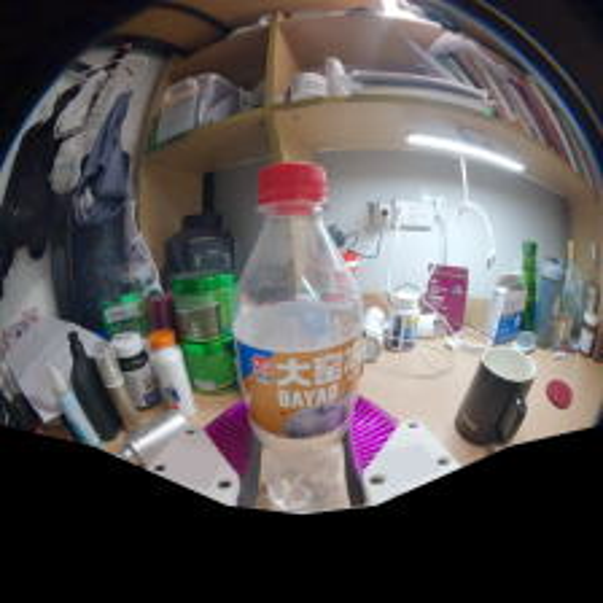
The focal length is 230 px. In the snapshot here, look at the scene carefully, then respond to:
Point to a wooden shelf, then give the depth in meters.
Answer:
[324, 122], 0.369 meters

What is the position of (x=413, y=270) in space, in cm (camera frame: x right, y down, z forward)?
(34.1, -9.2, 66.9)

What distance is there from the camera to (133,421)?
8.19 inches

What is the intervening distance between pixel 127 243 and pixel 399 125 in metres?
0.647

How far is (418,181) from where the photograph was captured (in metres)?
0.592

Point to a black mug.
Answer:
(496, 397)

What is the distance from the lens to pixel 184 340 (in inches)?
12.23

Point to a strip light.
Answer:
(464,152)

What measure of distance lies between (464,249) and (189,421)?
810 mm

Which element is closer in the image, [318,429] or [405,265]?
[318,429]

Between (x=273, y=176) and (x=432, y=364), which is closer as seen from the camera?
(x=273, y=176)

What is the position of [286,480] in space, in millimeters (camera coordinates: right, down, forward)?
(-10, 115, 116)

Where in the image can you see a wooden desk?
(553, 410)

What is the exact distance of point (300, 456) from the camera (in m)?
0.099

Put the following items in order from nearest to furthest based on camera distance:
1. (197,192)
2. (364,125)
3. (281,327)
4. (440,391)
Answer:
1. (281,327)
2. (440,391)
3. (364,125)
4. (197,192)

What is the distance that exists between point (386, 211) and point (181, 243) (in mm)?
517

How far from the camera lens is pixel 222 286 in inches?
11.88

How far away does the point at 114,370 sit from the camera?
0.635ft

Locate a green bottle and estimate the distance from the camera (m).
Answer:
(203,305), 0.290 m

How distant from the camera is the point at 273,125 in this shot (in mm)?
332

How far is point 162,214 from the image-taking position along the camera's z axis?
0.533m
